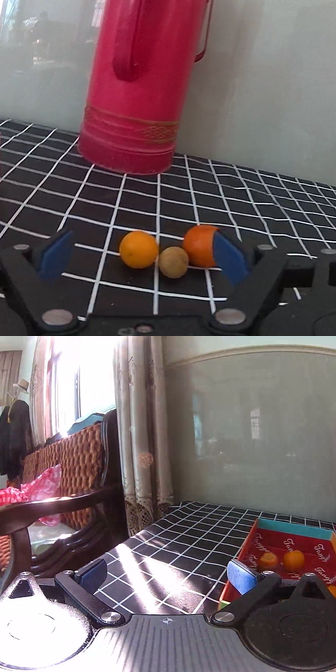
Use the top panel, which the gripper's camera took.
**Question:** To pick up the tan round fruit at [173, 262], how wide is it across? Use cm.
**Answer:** ~2.5 centimetres.

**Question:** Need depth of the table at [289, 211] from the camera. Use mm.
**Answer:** ~385 millimetres.

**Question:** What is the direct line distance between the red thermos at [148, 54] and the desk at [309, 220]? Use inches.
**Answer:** ~12.7 inches.

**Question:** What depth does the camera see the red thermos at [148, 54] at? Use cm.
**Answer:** ~33.8 centimetres.

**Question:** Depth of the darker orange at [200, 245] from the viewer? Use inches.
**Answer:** ~9.3 inches.

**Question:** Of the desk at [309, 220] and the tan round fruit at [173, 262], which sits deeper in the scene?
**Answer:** The desk.

